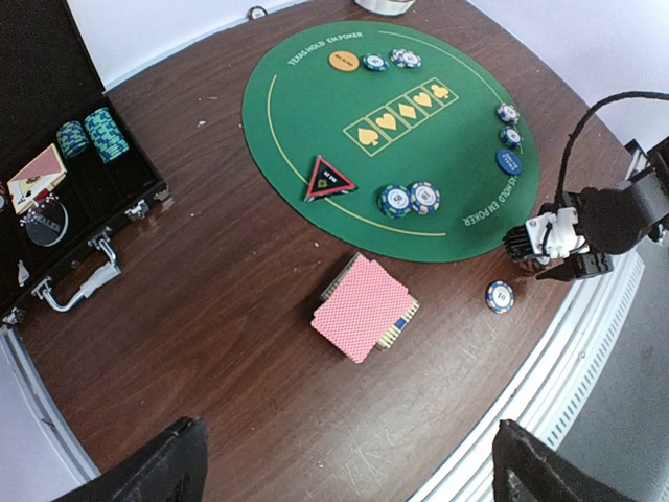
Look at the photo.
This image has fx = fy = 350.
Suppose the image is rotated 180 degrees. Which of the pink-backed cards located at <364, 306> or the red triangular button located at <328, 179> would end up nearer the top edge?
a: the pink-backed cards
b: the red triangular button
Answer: a: the pink-backed cards
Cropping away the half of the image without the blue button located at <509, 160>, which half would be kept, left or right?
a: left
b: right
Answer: b: right
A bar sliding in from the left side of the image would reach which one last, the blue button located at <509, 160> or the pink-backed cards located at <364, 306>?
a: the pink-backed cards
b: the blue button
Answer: b: the blue button
